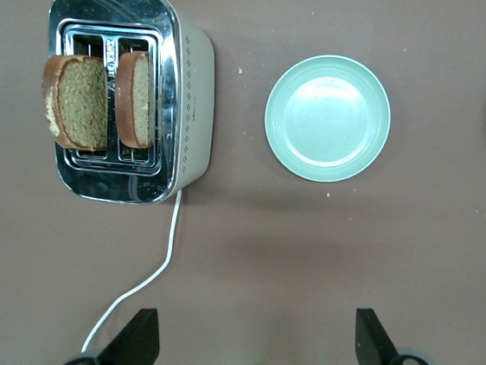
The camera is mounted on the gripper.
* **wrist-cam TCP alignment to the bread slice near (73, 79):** 0.212 meters left; 0.163 meters up
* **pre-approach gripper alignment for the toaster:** 0.181 meters left; 0.228 meters up
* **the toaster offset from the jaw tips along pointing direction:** 0.220 meters
